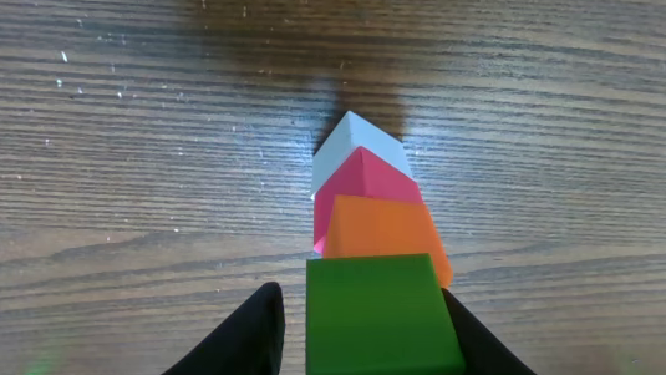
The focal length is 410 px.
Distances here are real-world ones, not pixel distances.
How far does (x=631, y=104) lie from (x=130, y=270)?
232 millimetres

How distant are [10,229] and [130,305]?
6.5 cm

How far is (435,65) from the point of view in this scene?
14.2 centimetres

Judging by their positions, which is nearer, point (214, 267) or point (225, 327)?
point (225, 327)

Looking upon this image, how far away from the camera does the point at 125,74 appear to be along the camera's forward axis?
0.147m

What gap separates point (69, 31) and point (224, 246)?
0.104 m

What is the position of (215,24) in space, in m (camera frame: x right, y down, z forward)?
(-0.039, -0.054, 0.136)

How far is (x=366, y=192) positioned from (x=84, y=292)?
0.181 metres

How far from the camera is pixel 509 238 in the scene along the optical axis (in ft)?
0.611

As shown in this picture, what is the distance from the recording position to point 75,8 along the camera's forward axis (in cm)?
13.5

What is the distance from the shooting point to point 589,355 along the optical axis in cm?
23.7

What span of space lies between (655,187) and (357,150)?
0.138 meters

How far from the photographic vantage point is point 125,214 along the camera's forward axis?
0.605 ft

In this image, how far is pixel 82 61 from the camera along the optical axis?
0.477ft

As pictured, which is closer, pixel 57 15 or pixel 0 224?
pixel 57 15

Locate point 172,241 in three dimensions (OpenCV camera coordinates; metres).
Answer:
(-0.074, 0.025, 0.192)

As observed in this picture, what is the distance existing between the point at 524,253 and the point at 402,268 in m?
0.133

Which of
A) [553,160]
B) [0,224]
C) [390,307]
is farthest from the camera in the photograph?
[0,224]

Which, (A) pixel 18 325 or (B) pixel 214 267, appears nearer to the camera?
(B) pixel 214 267

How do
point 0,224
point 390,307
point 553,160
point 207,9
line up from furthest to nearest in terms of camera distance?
point 0,224, point 553,160, point 207,9, point 390,307

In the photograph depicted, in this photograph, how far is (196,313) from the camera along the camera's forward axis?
0.222 m

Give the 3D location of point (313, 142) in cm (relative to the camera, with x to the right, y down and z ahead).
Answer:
(-0.8, -1.8, 16.1)

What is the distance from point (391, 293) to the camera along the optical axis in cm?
8.0
